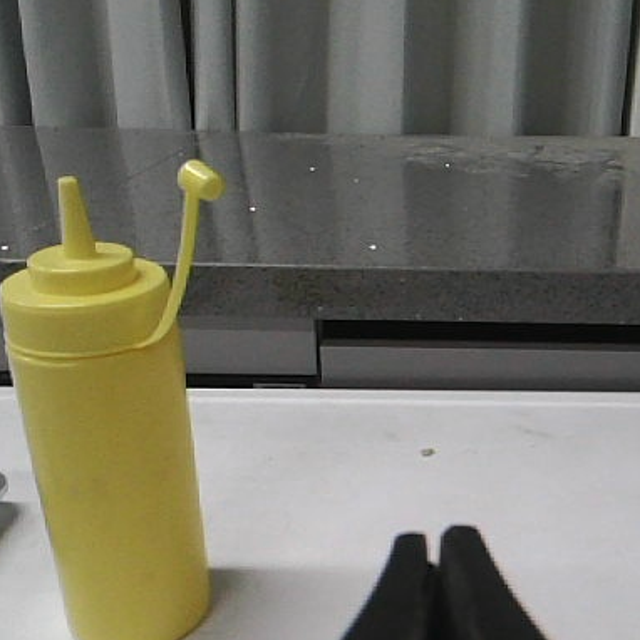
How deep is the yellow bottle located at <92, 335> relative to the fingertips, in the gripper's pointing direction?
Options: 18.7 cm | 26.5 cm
18.7 cm
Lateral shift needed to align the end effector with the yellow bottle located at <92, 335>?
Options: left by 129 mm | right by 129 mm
left by 129 mm
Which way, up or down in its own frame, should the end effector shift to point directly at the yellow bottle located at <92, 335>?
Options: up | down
down
